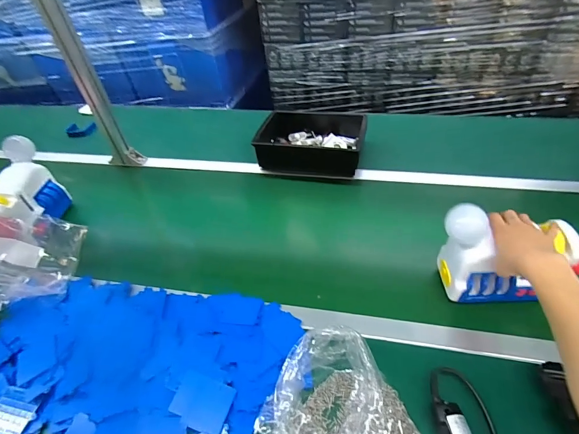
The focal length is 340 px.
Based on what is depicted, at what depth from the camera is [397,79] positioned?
1137mm

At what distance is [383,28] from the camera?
1.044m

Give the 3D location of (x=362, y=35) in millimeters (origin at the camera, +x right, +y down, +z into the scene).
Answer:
(238, -586, 1076)

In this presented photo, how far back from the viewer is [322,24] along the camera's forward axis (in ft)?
3.551

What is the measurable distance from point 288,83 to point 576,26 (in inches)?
34.56

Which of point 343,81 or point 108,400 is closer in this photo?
point 108,400

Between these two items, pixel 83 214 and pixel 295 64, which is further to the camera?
pixel 83 214

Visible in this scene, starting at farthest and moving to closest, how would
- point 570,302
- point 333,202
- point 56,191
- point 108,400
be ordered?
point 333,202 > point 56,191 > point 108,400 > point 570,302

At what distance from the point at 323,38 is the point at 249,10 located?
33.1cm

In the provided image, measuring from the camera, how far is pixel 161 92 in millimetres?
1336

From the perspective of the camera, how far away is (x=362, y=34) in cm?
107.3

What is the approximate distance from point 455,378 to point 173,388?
420 millimetres

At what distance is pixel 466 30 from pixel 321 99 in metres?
0.501

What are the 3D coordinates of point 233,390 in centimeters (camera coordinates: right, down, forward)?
(-8.2, 25.9, 50.9)

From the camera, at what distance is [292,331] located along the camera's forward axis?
1.863 feet

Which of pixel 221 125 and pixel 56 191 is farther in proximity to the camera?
pixel 221 125

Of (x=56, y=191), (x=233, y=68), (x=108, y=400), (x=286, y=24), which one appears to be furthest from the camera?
(x=233, y=68)

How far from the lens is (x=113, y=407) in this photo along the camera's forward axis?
19.88 inches

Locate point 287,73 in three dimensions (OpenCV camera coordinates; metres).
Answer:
(-0.002, -0.520, 1.217)

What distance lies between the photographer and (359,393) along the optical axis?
44.8 centimetres

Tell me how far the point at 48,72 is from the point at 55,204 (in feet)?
2.903

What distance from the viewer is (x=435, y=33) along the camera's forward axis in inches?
39.74

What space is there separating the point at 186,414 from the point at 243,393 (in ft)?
0.272
